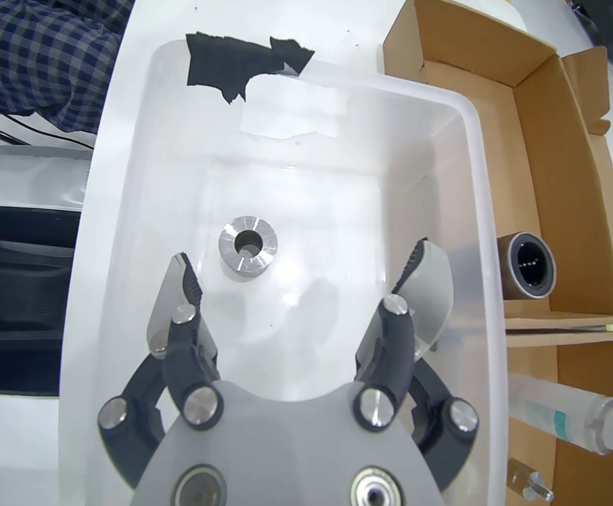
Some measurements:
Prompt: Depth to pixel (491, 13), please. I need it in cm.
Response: approximately 32.9 cm

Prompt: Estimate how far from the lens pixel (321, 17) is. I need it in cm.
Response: approximately 25.6 cm

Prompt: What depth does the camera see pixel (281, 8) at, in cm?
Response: approximately 24.7 cm

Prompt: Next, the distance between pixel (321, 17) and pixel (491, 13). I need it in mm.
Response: approximately 315 mm

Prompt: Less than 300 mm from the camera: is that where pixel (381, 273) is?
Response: yes

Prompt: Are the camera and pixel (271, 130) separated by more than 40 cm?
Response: no

